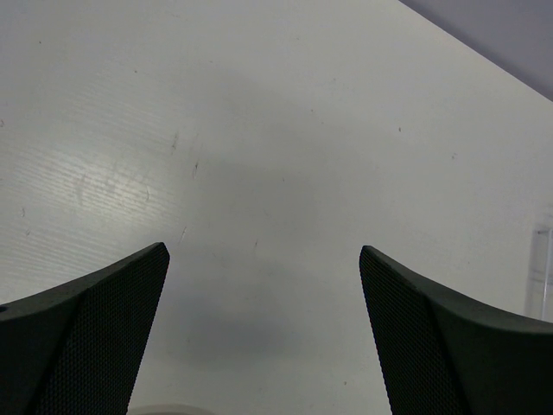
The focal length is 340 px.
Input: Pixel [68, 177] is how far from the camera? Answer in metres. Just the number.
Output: 0.26
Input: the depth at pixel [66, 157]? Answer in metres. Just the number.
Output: 0.26
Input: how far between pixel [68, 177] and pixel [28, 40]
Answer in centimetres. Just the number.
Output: 11
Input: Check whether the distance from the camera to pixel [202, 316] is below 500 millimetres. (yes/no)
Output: Yes.
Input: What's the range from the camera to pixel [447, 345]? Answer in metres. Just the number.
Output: 0.07
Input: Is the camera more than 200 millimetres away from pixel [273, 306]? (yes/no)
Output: Yes.
